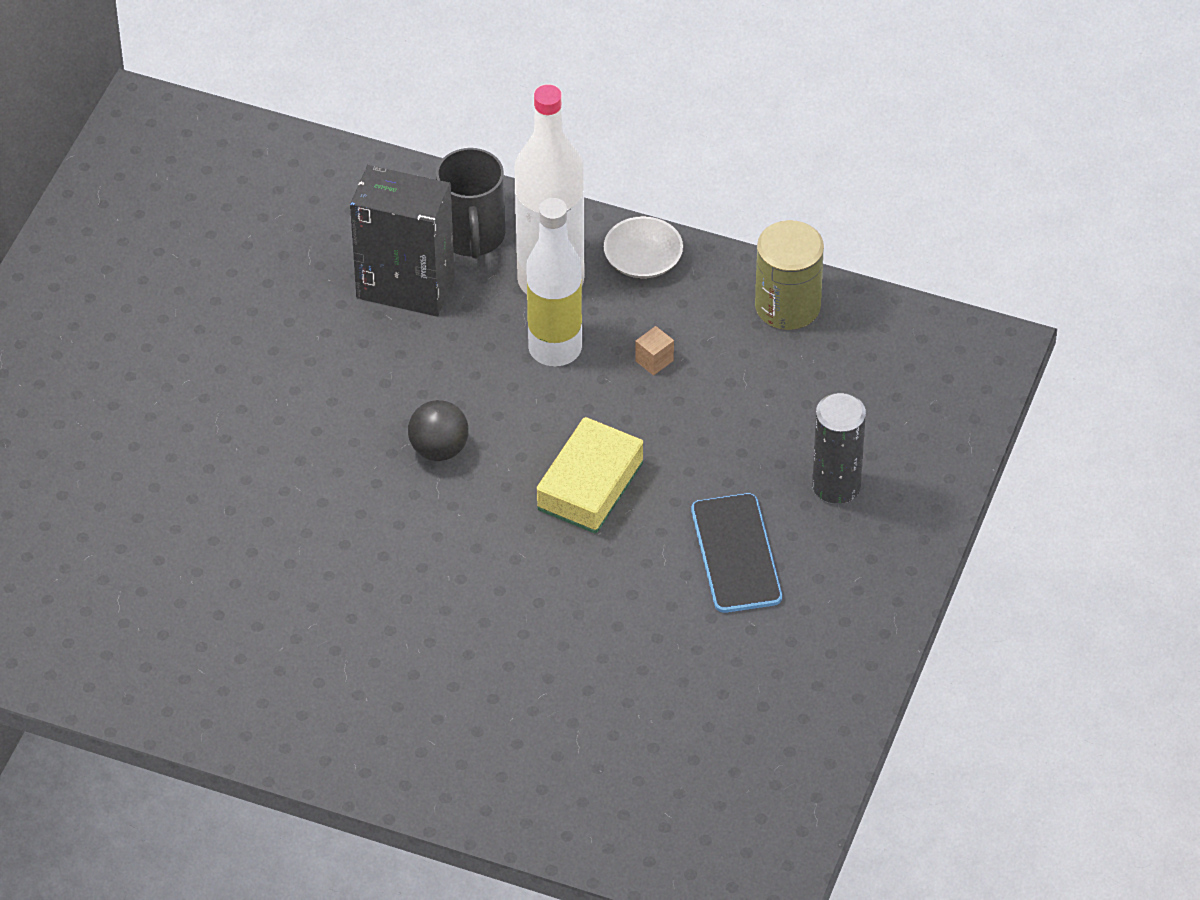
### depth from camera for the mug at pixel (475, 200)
approx. 5.12 m

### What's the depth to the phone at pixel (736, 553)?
approx. 4.91 m

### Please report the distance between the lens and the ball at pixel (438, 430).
approx. 4.95 m

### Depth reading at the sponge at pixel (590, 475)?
approx. 4.94 m

